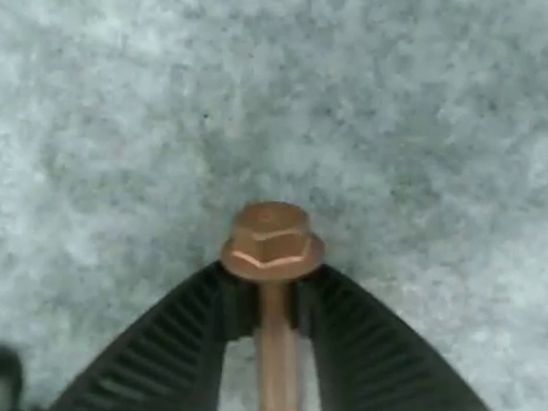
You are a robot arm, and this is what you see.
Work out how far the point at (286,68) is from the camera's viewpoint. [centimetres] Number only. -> 10.7
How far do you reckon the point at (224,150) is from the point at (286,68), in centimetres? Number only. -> 2.1
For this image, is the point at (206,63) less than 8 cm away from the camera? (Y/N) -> N
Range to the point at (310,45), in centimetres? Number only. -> 10.6
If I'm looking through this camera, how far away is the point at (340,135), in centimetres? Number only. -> 11.3
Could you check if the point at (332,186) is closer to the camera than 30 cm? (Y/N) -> Y
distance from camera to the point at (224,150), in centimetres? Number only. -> 11.2
